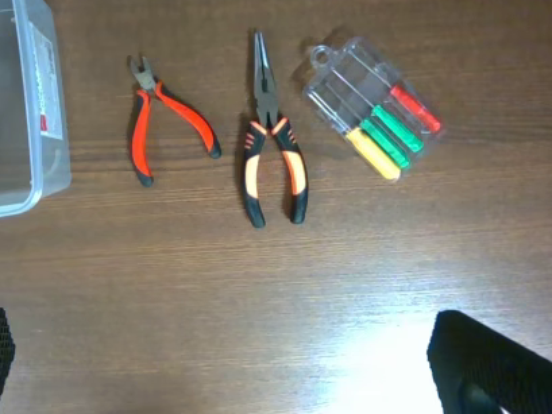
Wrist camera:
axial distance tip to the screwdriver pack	0.302 m
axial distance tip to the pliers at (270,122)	0.292 m
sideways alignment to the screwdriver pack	0.129 m right
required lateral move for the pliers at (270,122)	Right
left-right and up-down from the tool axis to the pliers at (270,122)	0.042 m right, 0.049 m down
